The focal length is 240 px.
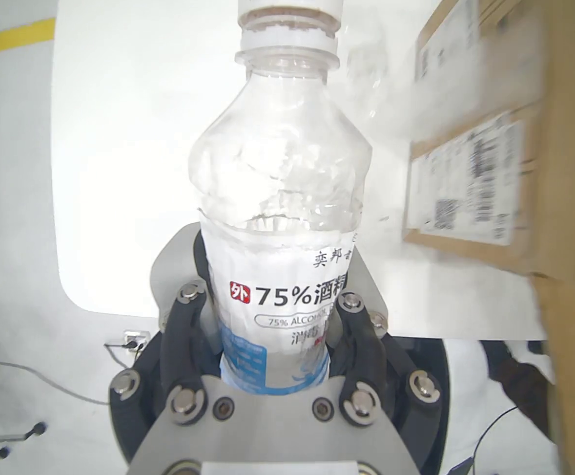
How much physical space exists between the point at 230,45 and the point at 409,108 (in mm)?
217

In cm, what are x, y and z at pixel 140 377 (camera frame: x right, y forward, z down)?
(-4.4, 6.5, 4.2)

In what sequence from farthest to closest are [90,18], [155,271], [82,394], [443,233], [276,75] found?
[82,394] > [90,18] > [443,233] > [155,271] > [276,75]

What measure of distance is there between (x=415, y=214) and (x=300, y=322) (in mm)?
222

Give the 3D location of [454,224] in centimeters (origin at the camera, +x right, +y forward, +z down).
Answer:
(12.7, 17.9, -1.0)

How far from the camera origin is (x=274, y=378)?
9.4 cm

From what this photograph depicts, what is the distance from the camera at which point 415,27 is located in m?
0.259

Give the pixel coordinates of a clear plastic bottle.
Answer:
(279,188)

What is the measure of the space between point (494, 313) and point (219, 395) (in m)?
0.375

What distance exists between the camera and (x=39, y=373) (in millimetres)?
946

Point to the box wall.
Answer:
[504, 155]

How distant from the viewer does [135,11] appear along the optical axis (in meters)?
0.256

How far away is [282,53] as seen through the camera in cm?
6.1

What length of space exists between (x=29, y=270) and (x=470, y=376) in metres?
1.687

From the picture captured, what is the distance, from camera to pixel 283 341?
0.084 m

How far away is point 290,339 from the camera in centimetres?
8.4

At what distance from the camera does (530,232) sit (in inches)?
4.61

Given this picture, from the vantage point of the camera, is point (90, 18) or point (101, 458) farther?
point (101, 458)

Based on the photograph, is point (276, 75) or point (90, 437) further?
point (90, 437)
